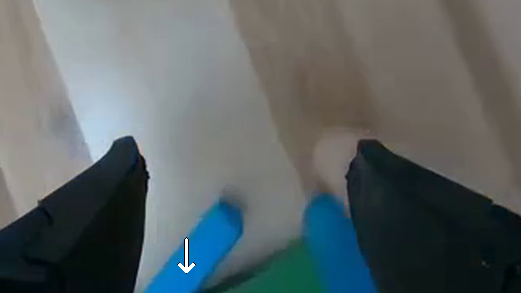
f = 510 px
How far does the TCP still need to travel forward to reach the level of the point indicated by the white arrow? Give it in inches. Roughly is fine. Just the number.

3

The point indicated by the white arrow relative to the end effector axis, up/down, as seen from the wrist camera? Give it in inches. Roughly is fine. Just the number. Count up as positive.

-4

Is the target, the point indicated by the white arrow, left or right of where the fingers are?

left

